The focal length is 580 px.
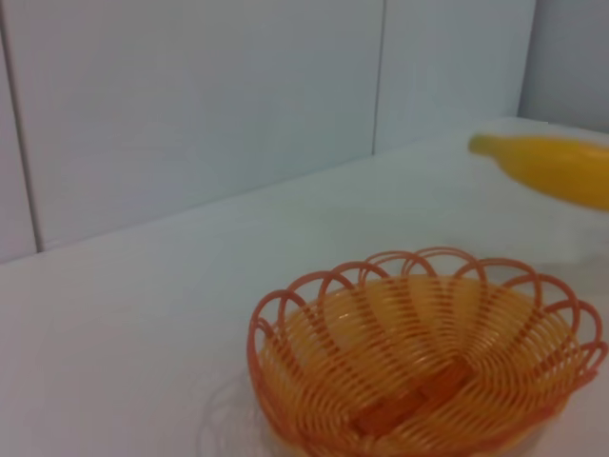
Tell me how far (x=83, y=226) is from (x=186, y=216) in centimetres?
8.6

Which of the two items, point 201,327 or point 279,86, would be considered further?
point 279,86

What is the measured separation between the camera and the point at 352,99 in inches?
23.79

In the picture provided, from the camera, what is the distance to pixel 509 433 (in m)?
0.219

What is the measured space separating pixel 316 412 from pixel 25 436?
12.9cm

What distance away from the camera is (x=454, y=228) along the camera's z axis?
0.484m

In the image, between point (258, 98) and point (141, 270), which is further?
point (258, 98)

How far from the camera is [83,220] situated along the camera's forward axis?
0.436m

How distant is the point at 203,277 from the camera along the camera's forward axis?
395mm

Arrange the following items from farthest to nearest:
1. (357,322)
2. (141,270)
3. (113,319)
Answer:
(141,270)
(113,319)
(357,322)

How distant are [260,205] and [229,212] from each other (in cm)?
3.2

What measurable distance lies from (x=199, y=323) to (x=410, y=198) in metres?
0.274

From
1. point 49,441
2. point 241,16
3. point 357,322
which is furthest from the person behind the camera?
point 241,16

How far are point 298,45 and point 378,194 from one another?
156mm

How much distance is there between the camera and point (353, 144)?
0.631 m

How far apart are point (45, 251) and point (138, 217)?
0.246 ft

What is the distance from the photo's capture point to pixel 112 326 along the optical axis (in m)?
0.340

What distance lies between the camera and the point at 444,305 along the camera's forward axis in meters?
0.319

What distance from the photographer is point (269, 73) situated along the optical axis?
0.514 m

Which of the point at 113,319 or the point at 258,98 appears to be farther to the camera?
the point at 258,98

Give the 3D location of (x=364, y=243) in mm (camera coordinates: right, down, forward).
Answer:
(52, 9, 452)

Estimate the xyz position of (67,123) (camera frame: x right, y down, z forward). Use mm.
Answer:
(-159, -74, 402)

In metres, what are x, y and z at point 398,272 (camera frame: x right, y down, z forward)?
(0.070, 0.029, 0.407)
